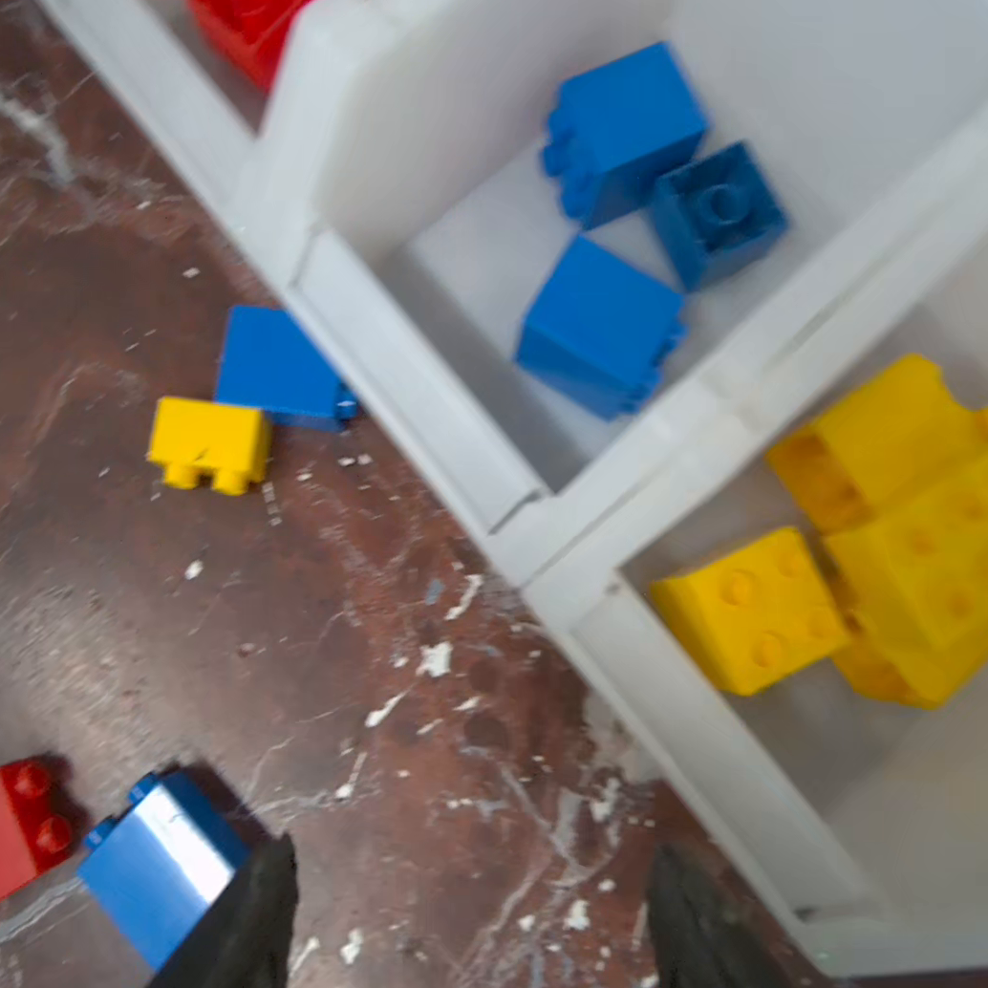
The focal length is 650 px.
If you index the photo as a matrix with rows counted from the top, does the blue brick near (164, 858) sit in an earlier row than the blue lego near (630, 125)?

no

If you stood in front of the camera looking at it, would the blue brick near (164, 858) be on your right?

yes

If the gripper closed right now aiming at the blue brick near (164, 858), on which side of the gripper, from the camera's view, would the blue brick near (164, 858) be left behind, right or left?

left

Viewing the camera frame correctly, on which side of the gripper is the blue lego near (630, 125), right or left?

right

